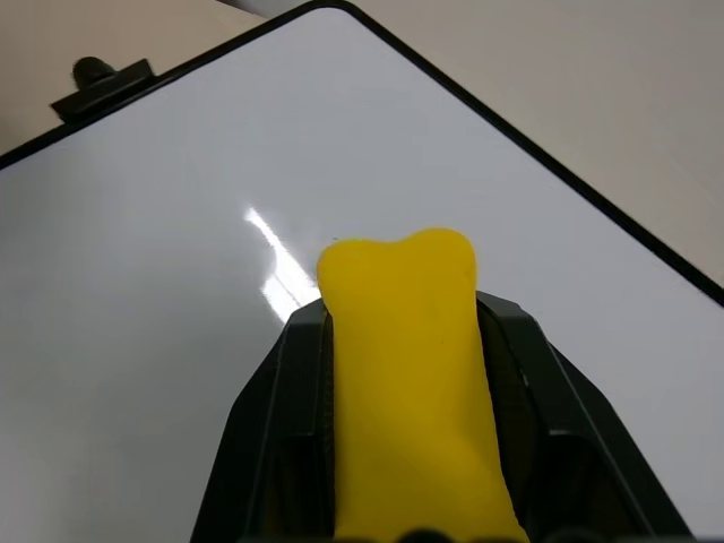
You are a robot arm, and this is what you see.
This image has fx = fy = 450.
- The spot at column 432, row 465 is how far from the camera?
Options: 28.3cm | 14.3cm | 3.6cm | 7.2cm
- 7.2cm
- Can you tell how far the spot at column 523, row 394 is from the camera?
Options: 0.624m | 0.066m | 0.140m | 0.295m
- 0.066m
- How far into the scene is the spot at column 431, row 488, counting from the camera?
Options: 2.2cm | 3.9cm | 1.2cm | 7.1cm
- 7.1cm
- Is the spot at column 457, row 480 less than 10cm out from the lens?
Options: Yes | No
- Yes
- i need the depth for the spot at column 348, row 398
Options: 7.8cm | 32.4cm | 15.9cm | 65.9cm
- 7.8cm
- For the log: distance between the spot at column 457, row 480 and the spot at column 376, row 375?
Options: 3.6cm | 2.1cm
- 2.1cm
